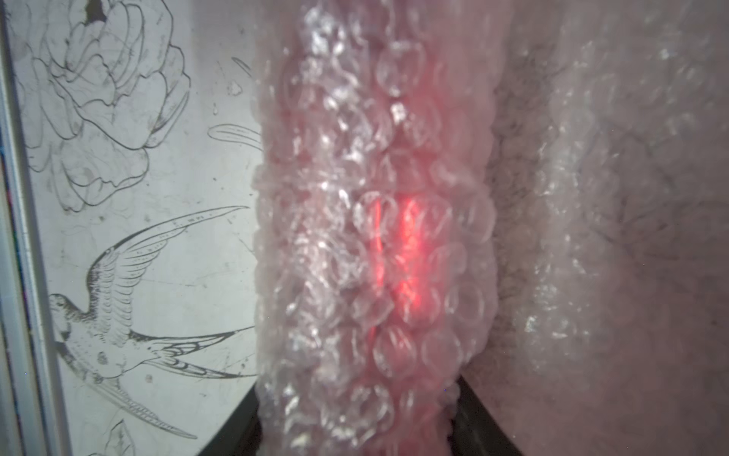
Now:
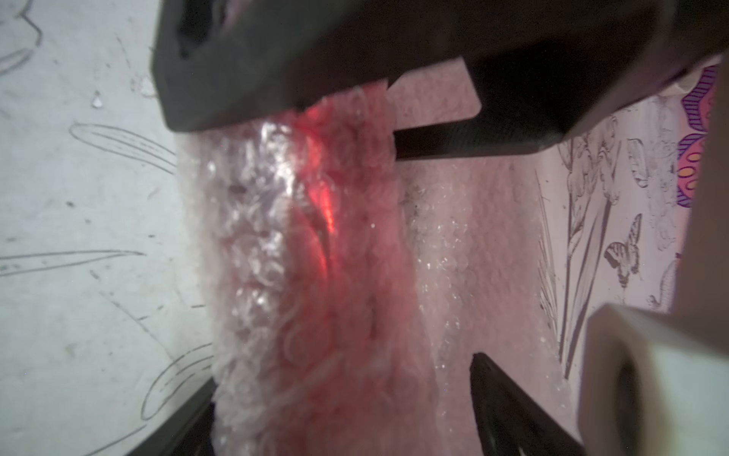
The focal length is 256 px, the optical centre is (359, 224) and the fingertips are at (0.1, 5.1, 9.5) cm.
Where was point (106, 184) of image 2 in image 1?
[226, 163]
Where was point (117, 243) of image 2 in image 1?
[236, 201]
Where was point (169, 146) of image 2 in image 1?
[254, 128]
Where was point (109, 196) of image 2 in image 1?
[228, 170]
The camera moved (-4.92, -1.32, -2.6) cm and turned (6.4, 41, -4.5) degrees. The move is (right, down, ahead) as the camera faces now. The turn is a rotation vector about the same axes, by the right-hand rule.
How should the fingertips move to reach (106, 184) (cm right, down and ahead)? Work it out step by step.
Same point in image 1: (226, 163)
Lens distortion: small
Without the rotation = (226, 163) rotated by (-6.4, -41, 4.5) degrees = (-243, 98)
Shift in x = -243 − 106 = -349 px
Pixels from centre = -243 − 359 = -602 px
Depth = (focal length × move right − pixels from centre × move ahead) ÷ shift = (256 × (-4.92) − (-602) × (-2.6)) ÷ (-349) = (-1259.52 − 1565.2) ÷ (-349) = -2824.72 ÷ (-349) = 8.1 cm
Right of the camera = (x − centre x) × depth ÷ focal length = (106 − 359) × 8.1 ÷ 256 = -8.0 cm
Down from the camera = (y − centre y) × depth ÷ focal length = (184 − 224) × 8.1 ÷ 256 = -1.3 cm
From the fingertips = (right, down, depth) − fingertips = (-8.0, -1.3, 8.1) − (0.1, 5.1, 9.5) = (-8.1, -6.4, -1.4) cm
Between the fingers? no
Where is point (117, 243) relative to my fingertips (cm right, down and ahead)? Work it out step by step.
Same point in image 1: (236, 201)
Lens distortion: small
Without the rotation = (236, 201) rotated by (-6.4, -41, 4.5) degrees = (-221, 186)
Shift in x = -221 − 117 = -338 px
Pixels from centre = -221 − 359 = -580 px
Depth = (focal length × move right − pixels from centre × move ahead) ÷ shift = (256 × (-4.92) − (-580) × (-2.6)) ÷ (-338) = (-1259.52 − 1508) ÷ (-338) = -2767.52 ÷ (-338) = 8.2 cm
Right of the camera = (x − centre x) × depth ÷ focal length = (117 − 359) × 8.2 ÷ 256 = -7.8 cm
Down from the camera = (y − centre y) × depth ÷ focal length = (243 − 224) × 8.2 ÷ 256 = 0.6 cm
From the fingertips = (right, down, depth) − fingertips = (-7.8, 0.6, 8.2) − (0.1, 5.1, 9.5) = (-7.9, -4.5, -1.3) cm
Between the fingers? no
